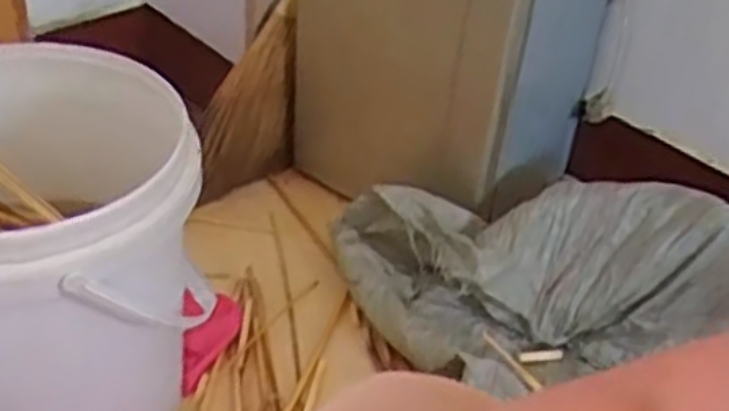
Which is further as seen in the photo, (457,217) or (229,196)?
(229,196)

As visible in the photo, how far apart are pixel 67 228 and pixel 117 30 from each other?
0.704 meters

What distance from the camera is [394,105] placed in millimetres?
1130

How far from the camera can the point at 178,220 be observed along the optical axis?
0.790 meters

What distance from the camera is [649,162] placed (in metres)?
1.146

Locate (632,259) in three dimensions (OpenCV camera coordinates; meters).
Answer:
(0.275, 0.056, 0.965)

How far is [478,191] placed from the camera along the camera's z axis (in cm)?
107.2

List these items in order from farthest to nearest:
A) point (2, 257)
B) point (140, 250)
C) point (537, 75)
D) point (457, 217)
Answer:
point (537, 75)
point (457, 217)
point (140, 250)
point (2, 257)

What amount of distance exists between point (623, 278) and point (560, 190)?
11.3 centimetres

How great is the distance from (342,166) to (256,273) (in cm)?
23.8

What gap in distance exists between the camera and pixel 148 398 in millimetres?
899

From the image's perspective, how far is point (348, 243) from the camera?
107.1cm

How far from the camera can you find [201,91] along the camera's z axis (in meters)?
1.284

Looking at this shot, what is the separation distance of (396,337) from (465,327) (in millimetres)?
82

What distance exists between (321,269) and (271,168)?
180 mm

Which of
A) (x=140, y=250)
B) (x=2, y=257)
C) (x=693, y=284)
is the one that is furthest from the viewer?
(x=693, y=284)

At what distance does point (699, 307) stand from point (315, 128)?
1.764ft

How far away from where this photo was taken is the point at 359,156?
4.019 ft

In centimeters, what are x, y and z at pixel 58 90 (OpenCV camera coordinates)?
(-27.9, -10.5, 85.4)

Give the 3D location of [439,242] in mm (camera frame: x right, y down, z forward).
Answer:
(80, 39, 999)

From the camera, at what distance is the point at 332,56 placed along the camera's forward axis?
1.130 m

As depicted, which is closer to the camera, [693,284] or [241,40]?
[693,284]

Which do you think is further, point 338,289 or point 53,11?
point 53,11
